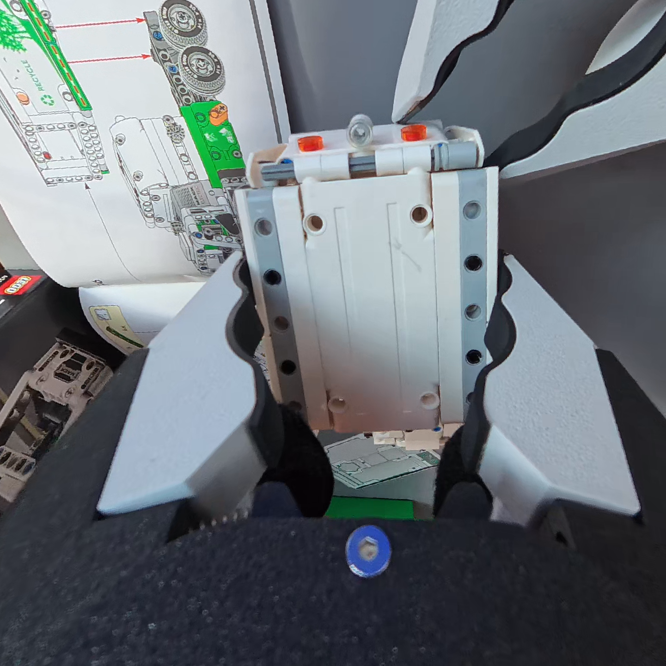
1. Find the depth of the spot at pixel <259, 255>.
Around 4.7 in.
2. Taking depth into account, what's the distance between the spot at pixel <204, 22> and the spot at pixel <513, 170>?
Around 6.1 in.
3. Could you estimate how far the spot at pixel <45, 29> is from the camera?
Around 6.8 in.
